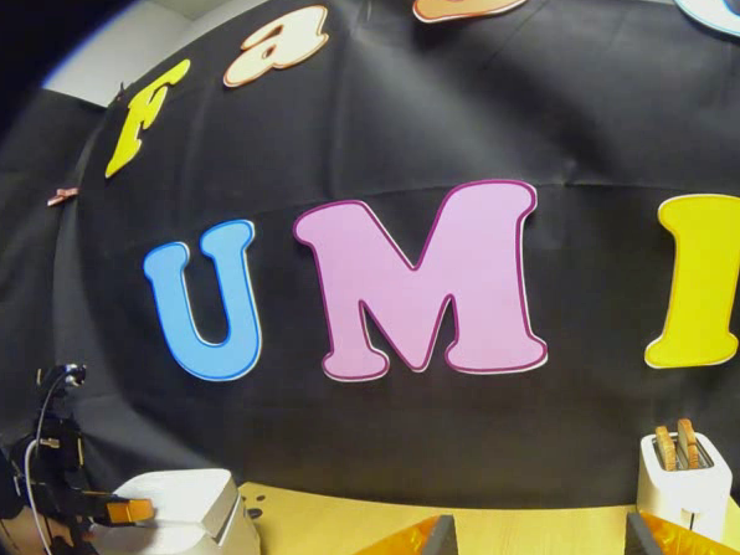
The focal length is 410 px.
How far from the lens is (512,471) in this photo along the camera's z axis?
1.891 ft

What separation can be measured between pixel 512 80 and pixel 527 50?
0.070 metres

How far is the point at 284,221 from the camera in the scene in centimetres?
63.8

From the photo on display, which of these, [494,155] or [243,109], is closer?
[494,155]

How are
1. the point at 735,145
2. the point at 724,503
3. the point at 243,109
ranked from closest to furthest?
the point at 724,503 < the point at 735,145 < the point at 243,109

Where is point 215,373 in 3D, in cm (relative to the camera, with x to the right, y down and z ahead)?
(-32.4, 19.0, 74.0)

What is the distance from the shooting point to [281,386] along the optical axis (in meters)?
0.700

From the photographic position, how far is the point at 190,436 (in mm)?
770

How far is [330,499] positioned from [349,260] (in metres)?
0.605

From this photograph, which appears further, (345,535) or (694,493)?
(345,535)

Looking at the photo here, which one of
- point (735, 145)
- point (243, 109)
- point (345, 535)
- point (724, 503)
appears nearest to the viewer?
point (724, 503)

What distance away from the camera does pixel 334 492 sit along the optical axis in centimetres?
75.8

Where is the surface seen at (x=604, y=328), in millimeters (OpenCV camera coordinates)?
(325, 75, 481)

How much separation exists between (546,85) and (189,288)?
0.715 meters

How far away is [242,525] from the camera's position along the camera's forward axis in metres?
0.509

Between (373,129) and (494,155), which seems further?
(373,129)

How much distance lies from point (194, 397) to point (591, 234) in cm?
82.2

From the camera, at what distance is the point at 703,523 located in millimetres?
275

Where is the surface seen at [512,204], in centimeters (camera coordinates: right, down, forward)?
(18.4, -11.7, 50.9)

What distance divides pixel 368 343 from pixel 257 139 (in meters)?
0.453

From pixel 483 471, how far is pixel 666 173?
630 mm

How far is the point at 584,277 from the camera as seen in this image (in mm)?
484

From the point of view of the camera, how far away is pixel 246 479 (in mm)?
834
